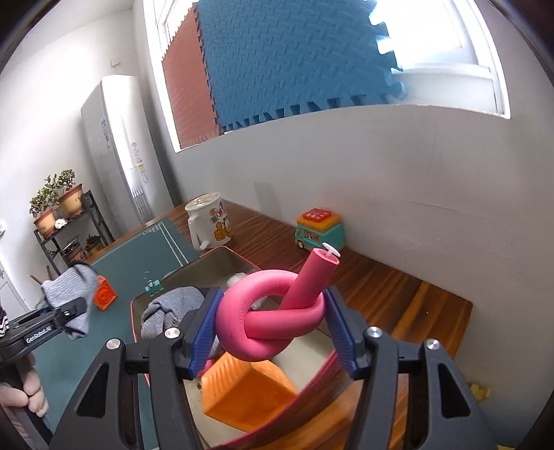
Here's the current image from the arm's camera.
Of the spot at pixel [232, 328] and the red-rimmed container near [222, 249], the one farther from the camera is the red-rimmed container near [222, 249].
The distance from the camera to the spot at pixel [187, 345] is 6.9 centimetres.
For the smooth pink foam tube knot near [274, 320] versus the spot at pixel [368, 302], the deeper object is the spot at pixel [368, 302].
Along the camera's viewing axis, the spot at pixel [133, 195] is 118.7 centimetres out.
From where the picture was taken, the spot at pixel [355, 141] is about 24.1 centimetres away.
